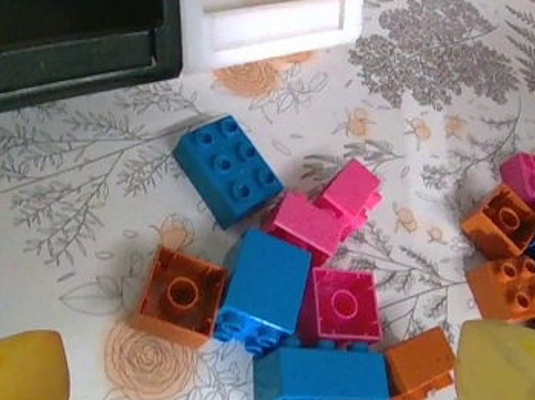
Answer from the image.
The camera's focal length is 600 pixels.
Operator: As the camera sees it, on which side, right or left, is the blue lego near x=216, y=155 free to be touched without a sideways swipe also catching the pink lego near x=348, y=196?
Robot: left
Operator: If a laser pointer held at the blue lego near x=216, y=155 put its dot on the pink lego near x=348, y=196, in which direction across the image was it shining, right or left?
Robot: right
